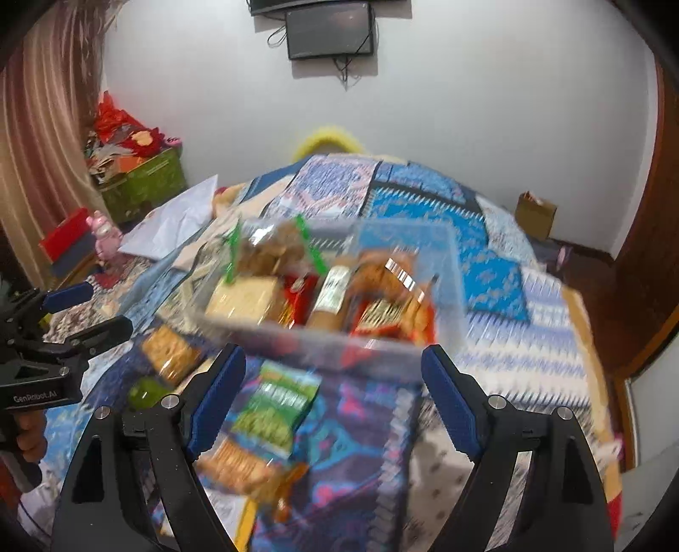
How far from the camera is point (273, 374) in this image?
0.23 metres

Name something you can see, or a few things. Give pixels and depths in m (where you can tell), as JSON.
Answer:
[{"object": "cardboard box", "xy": [534, 215], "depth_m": 0.919}, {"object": "clear plastic bin", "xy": [322, 344]}, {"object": "red packet", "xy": [382, 314], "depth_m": 0.247}, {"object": "green packet", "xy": [276, 407], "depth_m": 0.204}, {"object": "green zip strip", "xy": [311, 249], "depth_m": 0.295}]

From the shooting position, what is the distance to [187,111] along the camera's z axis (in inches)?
45.78

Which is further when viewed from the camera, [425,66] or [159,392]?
[425,66]

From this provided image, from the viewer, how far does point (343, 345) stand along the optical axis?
19.5 centimetres

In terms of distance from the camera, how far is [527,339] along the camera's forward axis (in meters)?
0.23

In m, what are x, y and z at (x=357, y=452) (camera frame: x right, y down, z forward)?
(0.021, 0.137, 0.179)

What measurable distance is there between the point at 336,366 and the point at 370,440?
75 mm

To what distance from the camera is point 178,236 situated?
2.463 feet

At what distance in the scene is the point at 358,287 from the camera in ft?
0.87

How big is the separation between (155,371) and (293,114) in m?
1.32

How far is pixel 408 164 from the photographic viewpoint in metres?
0.58

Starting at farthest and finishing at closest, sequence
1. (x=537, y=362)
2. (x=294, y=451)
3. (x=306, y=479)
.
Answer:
(x=537, y=362)
(x=294, y=451)
(x=306, y=479)

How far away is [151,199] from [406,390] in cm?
158.9

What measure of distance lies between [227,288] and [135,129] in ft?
5.89

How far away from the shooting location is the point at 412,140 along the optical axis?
3.690 ft

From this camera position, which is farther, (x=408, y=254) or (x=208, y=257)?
(x=208, y=257)

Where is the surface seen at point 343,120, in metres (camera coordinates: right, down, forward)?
(0.056, -0.799, 1.129)
